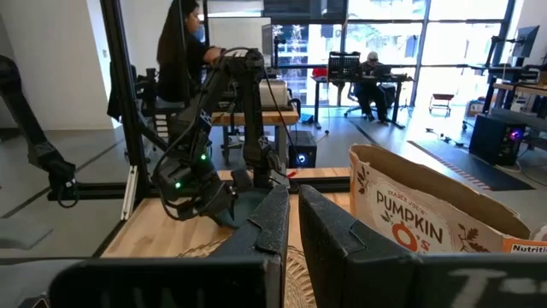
the depth at the spot at [316, 87]? Reply in plain English.

Approximately 3.77 meters.

Tell me the distance between the camera and the spot at [382, 89]. Reply in plain English.

Around 3.72 meters.

How far does the spot at [483, 16] lie from the point of view of this shot? Reply in plain English.

I'd estimate 3.88 meters.

How far off is the spot at [84, 73] from whoever took this picture? Reply in plain English.

It's 3.43 meters away.

